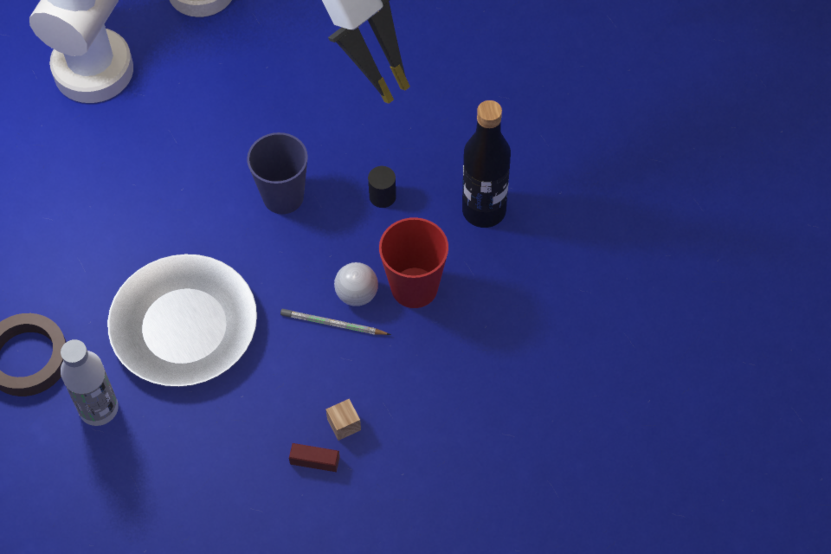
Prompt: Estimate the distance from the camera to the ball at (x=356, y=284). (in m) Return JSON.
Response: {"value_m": 2.05}

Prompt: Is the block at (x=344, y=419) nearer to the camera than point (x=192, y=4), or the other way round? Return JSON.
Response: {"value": "block at (x=344, y=419)"}

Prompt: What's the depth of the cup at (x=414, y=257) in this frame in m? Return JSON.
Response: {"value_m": 2.09}

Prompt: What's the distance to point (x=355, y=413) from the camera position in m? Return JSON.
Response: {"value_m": 1.98}

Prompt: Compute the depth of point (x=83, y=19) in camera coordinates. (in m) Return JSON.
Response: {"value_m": 2.11}

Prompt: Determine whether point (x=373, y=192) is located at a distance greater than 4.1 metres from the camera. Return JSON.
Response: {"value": false}

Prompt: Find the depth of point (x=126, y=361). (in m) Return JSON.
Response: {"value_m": 2.03}

